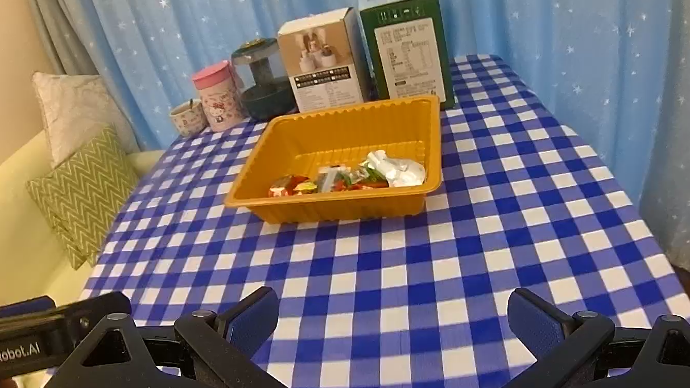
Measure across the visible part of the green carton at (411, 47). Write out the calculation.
Actual size ≈ 12.7 cm
Edge pixels: (368, 55), (446, 42)
Size in pixels = sqrt((446 - 368)^2 + (55 - 42)^2) = 79 px
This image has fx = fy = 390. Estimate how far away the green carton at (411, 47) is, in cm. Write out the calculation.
Distance = focal length * actual size / size in pixels = 390 * 12.7 / 79 = 62.7 cm
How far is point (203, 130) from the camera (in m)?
0.833
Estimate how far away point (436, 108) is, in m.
0.530
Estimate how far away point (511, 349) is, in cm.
31.1
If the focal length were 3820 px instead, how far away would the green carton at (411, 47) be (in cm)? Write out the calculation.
Distance = focal length * actual size / size in pixels = 3820 * 12.7 / 79 = 614.1 cm
